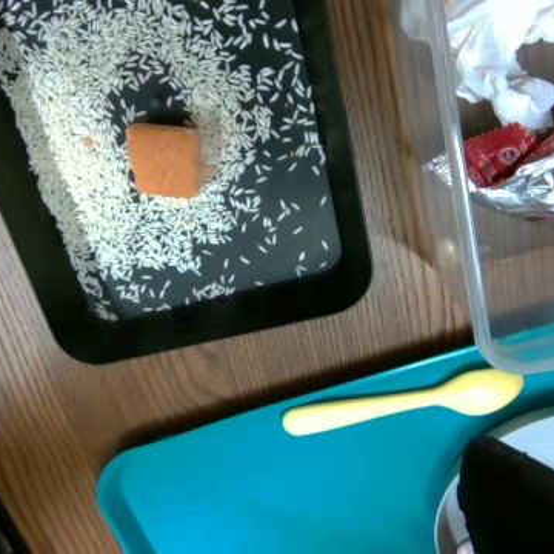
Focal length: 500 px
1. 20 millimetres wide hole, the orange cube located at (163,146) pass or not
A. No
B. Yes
A
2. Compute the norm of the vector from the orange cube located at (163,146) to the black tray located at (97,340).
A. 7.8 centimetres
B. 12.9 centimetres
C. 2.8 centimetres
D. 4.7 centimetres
B
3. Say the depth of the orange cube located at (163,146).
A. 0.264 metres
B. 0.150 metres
A
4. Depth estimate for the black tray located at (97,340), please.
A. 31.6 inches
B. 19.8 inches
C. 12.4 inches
C
